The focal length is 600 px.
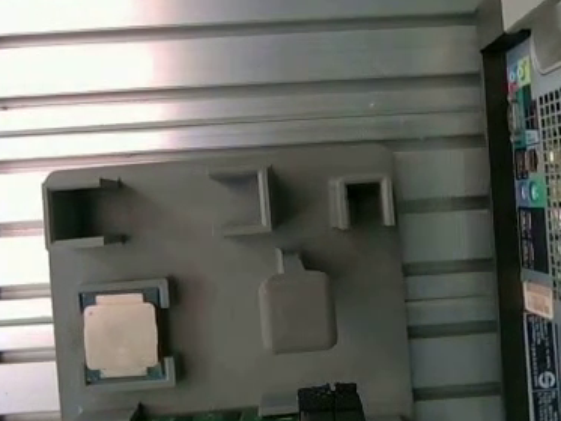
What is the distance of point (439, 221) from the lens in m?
0.379

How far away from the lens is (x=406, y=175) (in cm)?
37.9

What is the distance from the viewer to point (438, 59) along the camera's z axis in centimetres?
37.7

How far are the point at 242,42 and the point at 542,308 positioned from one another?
241mm

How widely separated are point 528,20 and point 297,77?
141 millimetres

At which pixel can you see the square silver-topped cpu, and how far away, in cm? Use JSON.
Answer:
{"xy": [124, 336], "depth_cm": 35.9}

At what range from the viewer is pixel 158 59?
378 mm

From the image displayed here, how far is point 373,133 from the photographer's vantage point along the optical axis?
0.378m

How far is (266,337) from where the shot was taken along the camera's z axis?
237mm

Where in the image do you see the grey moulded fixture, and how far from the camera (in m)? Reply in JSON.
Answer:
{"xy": [223, 268], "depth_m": 0.374}

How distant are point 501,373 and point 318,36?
0.786ft

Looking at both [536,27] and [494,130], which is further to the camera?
[494,130]

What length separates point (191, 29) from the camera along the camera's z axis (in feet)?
1.240

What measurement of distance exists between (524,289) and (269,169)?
170 mm

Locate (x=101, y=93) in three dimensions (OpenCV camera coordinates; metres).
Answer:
(-0.114, -0.074, 0.379)

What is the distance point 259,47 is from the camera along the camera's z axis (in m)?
0.377

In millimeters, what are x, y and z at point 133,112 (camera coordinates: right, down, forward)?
(-93, -63, 379)
